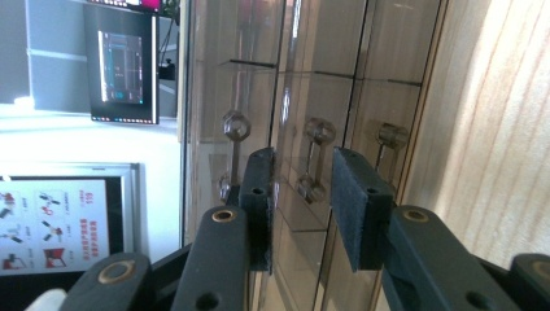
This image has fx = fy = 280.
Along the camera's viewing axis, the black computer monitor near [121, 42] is 174.1 centimeters out.
